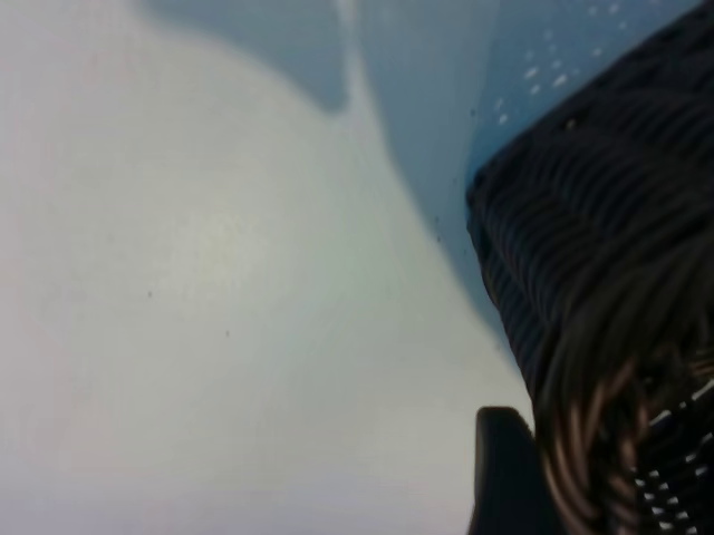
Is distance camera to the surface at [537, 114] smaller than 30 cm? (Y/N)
Y
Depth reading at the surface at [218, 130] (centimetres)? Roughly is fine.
11 cm
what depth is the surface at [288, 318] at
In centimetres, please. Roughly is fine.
14 cm
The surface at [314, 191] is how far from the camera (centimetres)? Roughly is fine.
13 cm
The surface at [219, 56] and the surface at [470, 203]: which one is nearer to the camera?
the surface at [219, 56]
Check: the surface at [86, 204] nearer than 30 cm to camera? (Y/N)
Y
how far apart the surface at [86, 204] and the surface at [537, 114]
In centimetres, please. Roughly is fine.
10 cm
